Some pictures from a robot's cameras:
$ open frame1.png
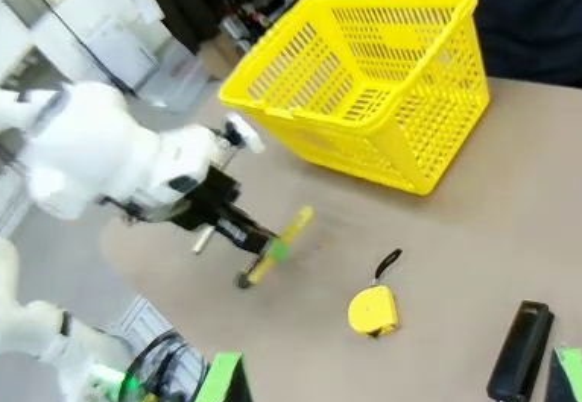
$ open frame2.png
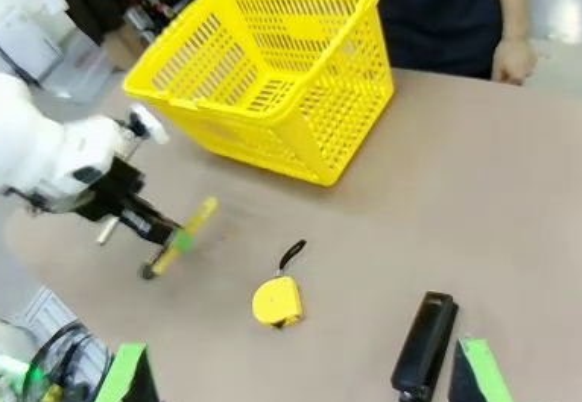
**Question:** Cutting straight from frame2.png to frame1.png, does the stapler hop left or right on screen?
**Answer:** Right.

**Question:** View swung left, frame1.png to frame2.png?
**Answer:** No.

